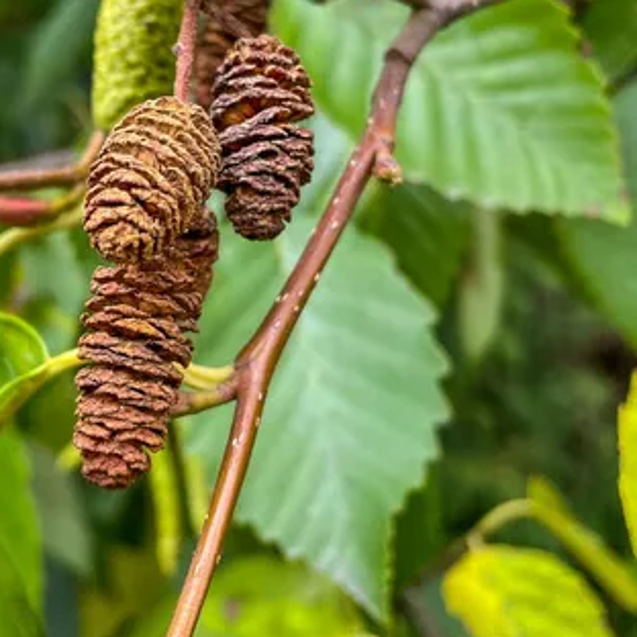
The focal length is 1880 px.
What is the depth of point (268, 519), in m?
0.209
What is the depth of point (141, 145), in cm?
12.9
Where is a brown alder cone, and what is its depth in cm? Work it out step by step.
Location: (139, 354)
Edge pixels: (96, 484), (203, 211)
Size in the image = sqrt((203 - 96)^2 + (484 - 211)^2) = 293 px
True size ≈ 2.1 cm
Distance = focal length * true size / size in the image = 1880 * 2.1 / 293 = 13.5 cm
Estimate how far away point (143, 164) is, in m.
0.128
